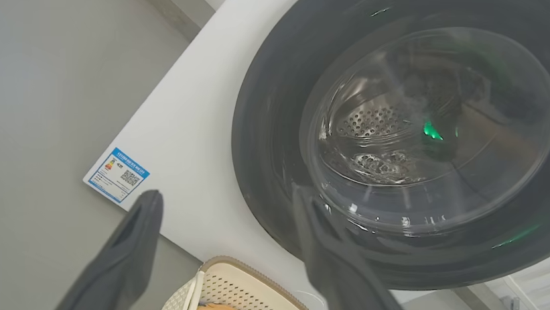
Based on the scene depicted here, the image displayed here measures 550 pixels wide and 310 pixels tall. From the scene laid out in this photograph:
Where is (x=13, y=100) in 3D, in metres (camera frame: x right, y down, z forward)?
(-0.438, -0.090, 0.502)

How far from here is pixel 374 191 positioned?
0.528 m

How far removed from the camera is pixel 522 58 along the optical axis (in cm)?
37.9

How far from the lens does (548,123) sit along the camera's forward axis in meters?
0.421

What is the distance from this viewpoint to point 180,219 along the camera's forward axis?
0.537 m

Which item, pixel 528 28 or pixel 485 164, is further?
pixel 485 164

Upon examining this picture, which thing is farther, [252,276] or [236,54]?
[252,276]

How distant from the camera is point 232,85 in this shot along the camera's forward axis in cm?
38.9

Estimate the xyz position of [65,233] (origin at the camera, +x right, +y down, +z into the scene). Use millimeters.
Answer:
(-311, 118, 464)

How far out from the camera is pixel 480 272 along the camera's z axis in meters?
0.493

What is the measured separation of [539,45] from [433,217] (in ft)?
0.838

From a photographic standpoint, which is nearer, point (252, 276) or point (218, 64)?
point (218, 64)

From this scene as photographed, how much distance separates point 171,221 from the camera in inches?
21.18

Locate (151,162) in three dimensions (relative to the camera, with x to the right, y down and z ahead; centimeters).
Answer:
(-17.8, 1.2, 46.4)

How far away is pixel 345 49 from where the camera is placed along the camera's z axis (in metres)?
0.357

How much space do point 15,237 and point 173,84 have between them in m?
0.300

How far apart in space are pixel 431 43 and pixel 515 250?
0.300 metres

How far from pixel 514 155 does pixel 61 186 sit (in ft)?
2.130

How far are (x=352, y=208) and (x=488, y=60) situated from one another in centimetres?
25.6

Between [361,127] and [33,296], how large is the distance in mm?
486

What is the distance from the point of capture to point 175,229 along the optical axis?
21.81 inches
